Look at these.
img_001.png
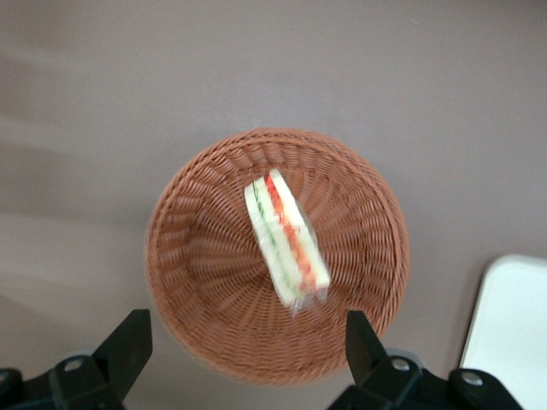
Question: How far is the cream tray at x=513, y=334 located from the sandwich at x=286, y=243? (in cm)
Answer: 34.6 centimetres

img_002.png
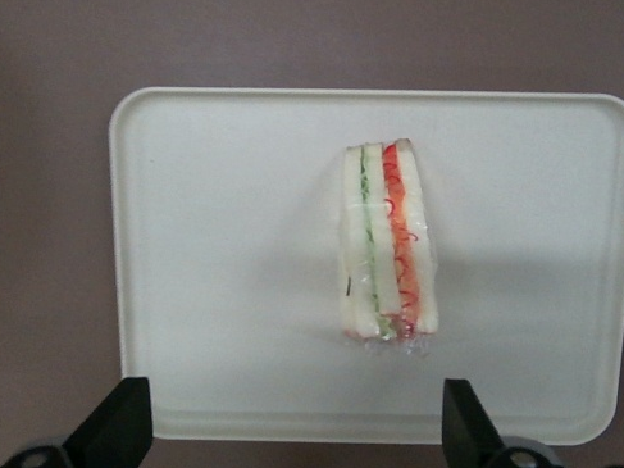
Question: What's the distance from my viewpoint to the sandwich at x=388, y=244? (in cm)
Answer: 32.1 centimetres

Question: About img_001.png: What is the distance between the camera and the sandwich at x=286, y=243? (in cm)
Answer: 31.8 centimetres

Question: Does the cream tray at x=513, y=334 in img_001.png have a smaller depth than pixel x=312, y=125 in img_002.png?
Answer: no

